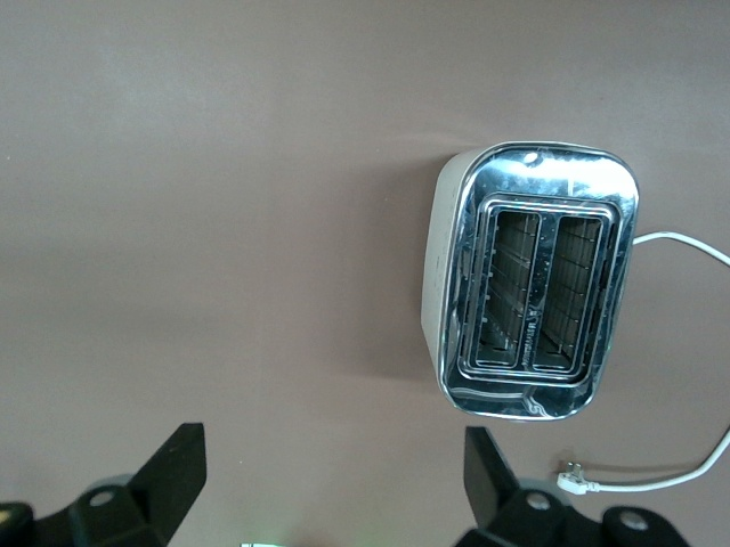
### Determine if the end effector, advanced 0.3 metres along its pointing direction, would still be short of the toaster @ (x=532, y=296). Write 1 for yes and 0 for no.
0

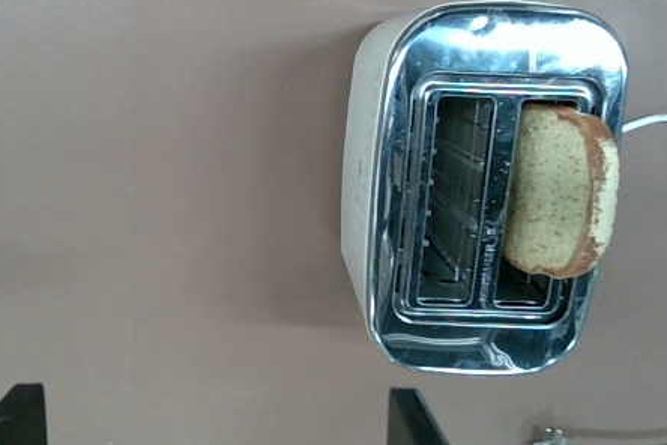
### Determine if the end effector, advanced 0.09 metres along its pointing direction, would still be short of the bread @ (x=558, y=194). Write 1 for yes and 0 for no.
1

